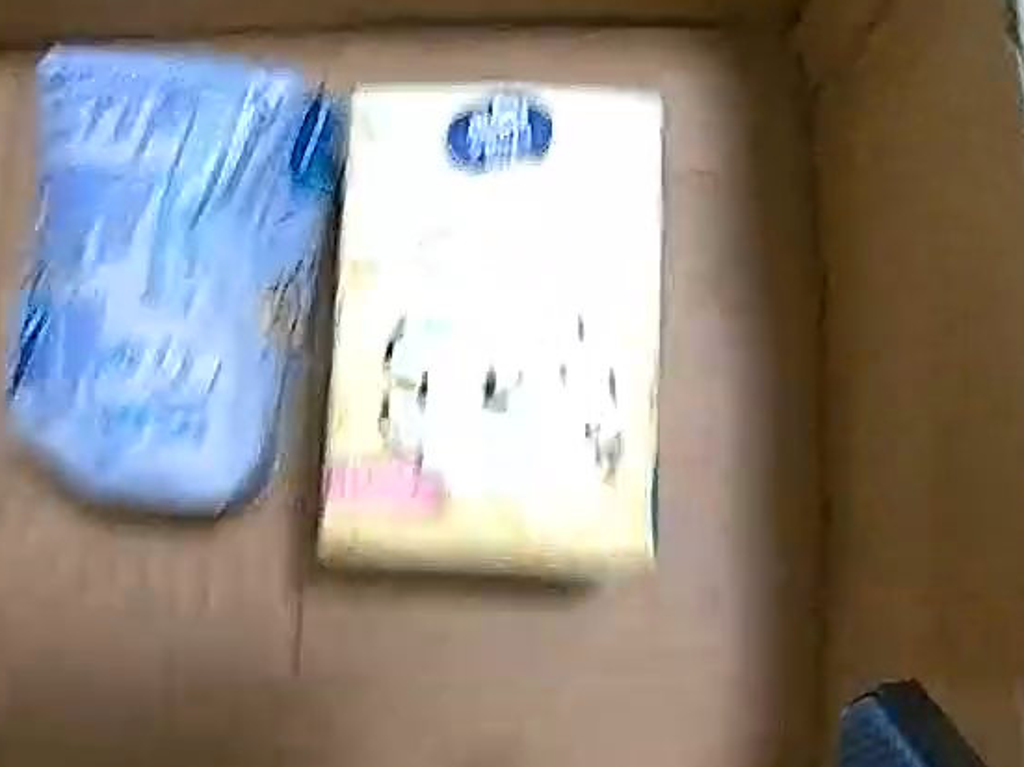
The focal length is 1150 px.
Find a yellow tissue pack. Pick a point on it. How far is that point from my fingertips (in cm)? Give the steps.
Where the fingertips would meet: pixel (366, 683), depth ~ 12.9 cm
Yellow tissue pack: pixel (491, 403), depth ~ 21.4 cm
Ahead = object depth - fingertip depth = 21.4 - 12.9 = 8.5 cm
Right of the fingertips ~ 2.4 cm
Down from the fingertips ~ -3.0 cm
Total distance = sqrt(ahead**2 + right**2 + down**2) = sqrt(8.5**2 + 2.4**2 + (-3.0)**2) = 9.3 cm
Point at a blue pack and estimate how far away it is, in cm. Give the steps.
Pixel: (181, 203)
Edge pixels: (151, 509), (193, 56)
Size in pixels = sqrt((193 - 151)**2 + (509 - 56)**2) = 455 px
True size ~ 9.9 cm
Distance = focal length * true size / size in pixels = 1150 * 9.9 / 455 = 25.0 cm
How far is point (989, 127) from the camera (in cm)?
17.1
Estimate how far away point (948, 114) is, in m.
0.186
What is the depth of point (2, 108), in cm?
29.7
